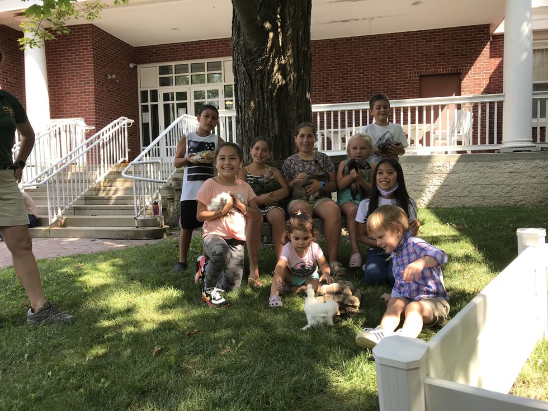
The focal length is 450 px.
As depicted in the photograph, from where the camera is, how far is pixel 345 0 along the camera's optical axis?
10.6 m

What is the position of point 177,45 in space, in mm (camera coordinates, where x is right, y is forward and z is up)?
(-2914, 13594, 4848)

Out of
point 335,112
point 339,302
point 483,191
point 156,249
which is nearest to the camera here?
point 339,302

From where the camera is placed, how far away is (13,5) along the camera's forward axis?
10.6 metres

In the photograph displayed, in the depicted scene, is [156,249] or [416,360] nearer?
[416,360]

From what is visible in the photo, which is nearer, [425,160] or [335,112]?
[425,160]

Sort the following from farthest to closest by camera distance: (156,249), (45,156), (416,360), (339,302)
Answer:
(45,156)
(156,249)
(339,302)
(416,360)

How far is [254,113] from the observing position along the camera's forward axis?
4.95m

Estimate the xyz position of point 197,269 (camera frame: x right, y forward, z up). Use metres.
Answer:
(-0.67, 3.92, -0.56)

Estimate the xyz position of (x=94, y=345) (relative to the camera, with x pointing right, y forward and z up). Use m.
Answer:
(-1.08, 2.71, -0.85)

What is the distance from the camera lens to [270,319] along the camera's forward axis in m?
2.97

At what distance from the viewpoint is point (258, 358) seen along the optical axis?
2428mm

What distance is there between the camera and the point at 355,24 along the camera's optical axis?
12078mm

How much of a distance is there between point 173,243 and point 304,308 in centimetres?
359

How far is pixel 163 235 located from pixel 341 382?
5.87 meters

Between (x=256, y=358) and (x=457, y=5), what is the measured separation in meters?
11.2

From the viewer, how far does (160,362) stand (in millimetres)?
2422

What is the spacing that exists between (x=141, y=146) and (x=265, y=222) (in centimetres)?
1093

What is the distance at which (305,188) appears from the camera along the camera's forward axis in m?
4.13

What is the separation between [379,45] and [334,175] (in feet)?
31.7

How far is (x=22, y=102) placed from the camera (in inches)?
488

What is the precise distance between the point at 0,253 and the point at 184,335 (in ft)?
16.7

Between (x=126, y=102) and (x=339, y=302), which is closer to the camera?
(x=339, y=302)
